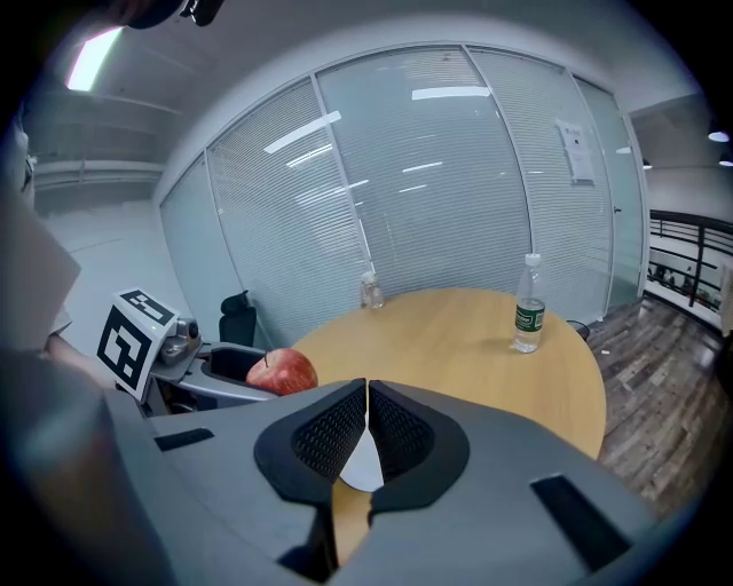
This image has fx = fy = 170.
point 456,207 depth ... 843 millimetres
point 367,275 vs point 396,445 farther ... Point 367,275
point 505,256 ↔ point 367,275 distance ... 851 millimetres
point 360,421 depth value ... 89 millimetres
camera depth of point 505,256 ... 878 millimetres
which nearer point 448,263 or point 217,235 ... Point 448,263
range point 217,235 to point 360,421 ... 1672 millimetres
